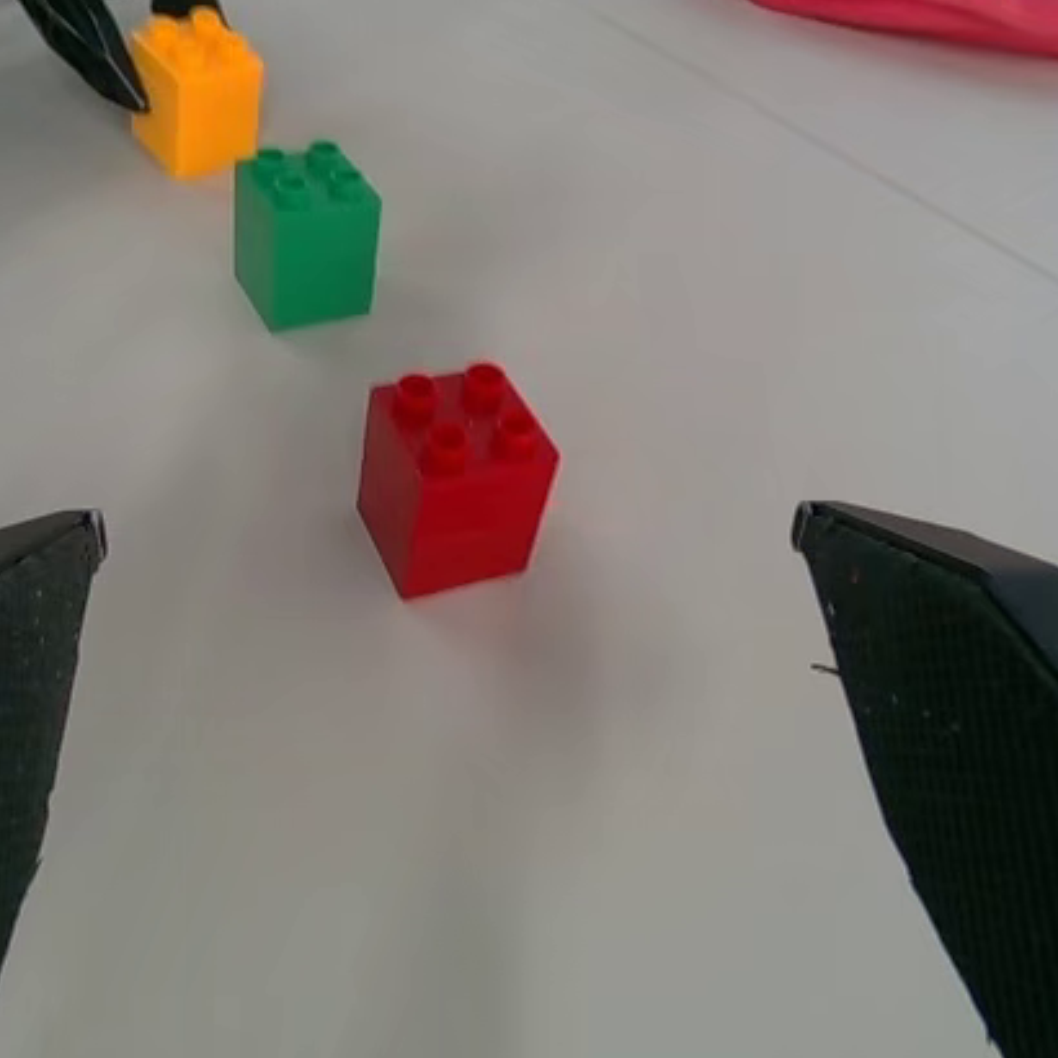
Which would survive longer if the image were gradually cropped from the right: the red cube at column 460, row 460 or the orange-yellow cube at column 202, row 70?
The orange-yellow cube
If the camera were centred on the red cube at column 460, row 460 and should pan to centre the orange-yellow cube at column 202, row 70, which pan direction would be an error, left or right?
Right
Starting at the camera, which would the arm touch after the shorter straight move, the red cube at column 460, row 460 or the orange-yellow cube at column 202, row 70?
The red cube
